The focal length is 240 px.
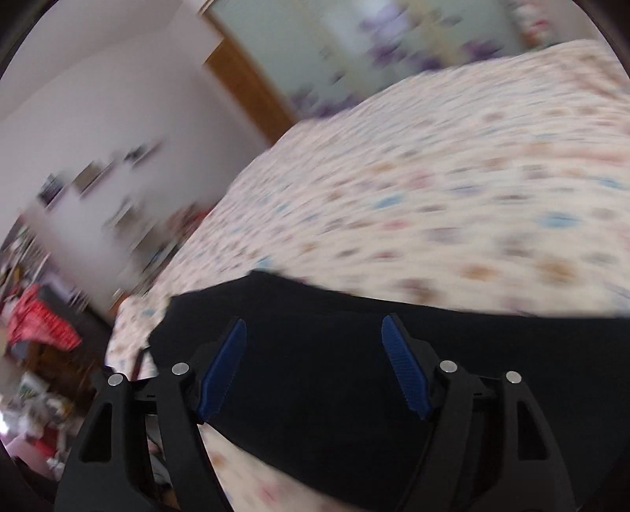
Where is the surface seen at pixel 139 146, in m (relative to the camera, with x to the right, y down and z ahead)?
(-1.927, -1.204, 1.918)

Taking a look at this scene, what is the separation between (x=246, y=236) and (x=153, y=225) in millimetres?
1947

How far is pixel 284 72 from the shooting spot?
5.868ft

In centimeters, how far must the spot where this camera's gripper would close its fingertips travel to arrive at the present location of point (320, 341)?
10.9

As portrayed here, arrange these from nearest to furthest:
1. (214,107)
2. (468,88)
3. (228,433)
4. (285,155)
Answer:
(228,433), (468,88), (285,155), (214,107)

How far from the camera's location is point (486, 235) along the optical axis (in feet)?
0.661

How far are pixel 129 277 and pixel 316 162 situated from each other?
2169 millimetres

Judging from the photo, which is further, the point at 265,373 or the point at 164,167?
the point at 164,167

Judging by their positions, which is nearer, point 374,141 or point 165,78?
point 374,141

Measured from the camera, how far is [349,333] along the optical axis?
217mm

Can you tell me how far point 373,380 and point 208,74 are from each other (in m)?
3.938

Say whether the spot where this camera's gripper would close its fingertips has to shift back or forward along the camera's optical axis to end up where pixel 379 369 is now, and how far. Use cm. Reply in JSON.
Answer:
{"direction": "forward", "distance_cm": 4.6}

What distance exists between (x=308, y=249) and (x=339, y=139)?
494 millimetres

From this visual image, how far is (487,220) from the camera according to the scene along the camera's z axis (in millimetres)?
210

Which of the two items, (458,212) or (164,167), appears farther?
(164,167)

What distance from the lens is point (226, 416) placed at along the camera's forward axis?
22.1 cm

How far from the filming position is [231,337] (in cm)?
9.7

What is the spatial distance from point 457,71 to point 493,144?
2.174ft

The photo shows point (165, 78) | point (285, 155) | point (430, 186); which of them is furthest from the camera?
point (165, 78)

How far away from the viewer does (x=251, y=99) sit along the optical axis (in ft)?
8.810

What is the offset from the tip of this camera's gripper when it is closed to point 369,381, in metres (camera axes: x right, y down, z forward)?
(0.041, 0.062, 0.042)

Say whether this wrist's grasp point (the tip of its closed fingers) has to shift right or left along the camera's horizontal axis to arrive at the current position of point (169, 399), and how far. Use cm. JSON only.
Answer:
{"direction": "left", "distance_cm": 4.7}

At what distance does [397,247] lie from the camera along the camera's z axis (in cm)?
26.9

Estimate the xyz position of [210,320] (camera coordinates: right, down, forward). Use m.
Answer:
(-0.182, 0.109, 0.382)

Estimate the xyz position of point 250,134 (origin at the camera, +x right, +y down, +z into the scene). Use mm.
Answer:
(-955, -1783, 3133)

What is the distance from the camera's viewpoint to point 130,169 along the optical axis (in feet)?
6.149

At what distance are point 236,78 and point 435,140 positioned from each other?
3282 millimetres
